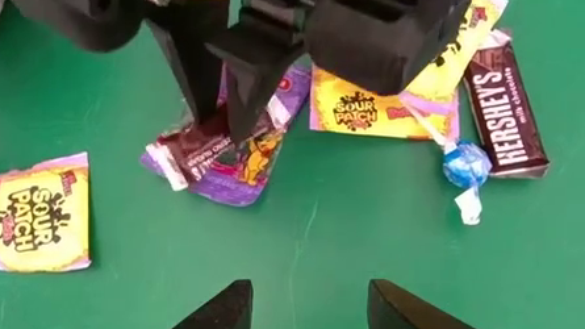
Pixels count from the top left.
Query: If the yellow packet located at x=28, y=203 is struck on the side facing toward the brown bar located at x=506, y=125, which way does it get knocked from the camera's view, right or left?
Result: Left.
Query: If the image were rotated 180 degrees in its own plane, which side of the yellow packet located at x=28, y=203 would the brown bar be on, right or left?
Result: Left.
